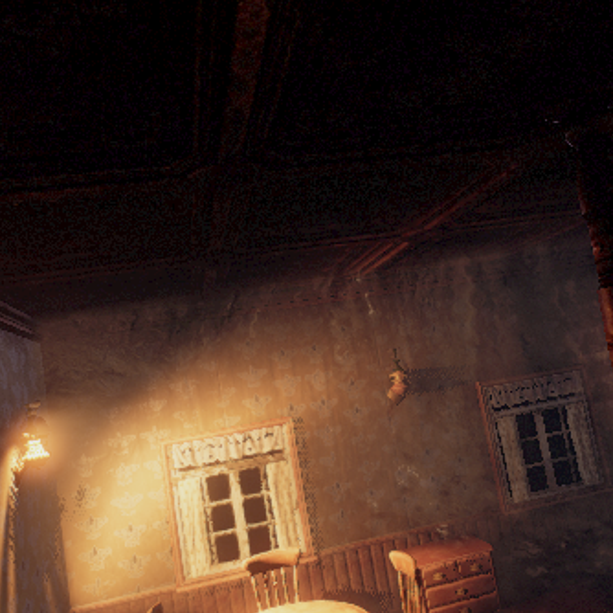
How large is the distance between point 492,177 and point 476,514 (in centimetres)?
492

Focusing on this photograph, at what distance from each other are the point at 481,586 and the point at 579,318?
3745mm

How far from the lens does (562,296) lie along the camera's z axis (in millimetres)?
7993

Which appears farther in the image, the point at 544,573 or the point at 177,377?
the point at 544,573

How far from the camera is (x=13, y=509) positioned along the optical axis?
192 inches

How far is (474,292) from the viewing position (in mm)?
7751

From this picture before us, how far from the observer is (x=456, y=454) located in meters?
7.36

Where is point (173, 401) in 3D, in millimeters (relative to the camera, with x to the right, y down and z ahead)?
(-1545, 1097, 6802)

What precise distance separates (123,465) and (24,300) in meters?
2.36

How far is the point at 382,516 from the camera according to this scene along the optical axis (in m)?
7.06

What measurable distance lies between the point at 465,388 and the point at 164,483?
387cm

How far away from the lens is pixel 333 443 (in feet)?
23.2

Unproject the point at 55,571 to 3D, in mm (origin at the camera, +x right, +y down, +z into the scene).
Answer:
(-2523, 2670, 5881)

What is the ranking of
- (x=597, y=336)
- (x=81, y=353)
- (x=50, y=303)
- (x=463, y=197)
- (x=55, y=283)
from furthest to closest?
(x=597, y=336) → (x=81, y=353) → (x=50, y=303) → (x=55, y=283) → (x=463, y=197)

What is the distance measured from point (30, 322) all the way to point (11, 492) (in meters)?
1.79

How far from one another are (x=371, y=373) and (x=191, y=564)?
3.02 metres

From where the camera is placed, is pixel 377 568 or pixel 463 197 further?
pixel 377 568

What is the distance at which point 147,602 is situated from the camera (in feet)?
20.9

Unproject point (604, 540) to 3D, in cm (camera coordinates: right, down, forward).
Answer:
(383, 300, 752)

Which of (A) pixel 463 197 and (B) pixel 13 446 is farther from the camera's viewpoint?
(B) pixel 13 446

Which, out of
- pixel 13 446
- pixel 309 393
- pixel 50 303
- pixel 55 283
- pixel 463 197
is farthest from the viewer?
pixel 309 393

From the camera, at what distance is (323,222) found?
430cm

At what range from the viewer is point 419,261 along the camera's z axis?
664cm
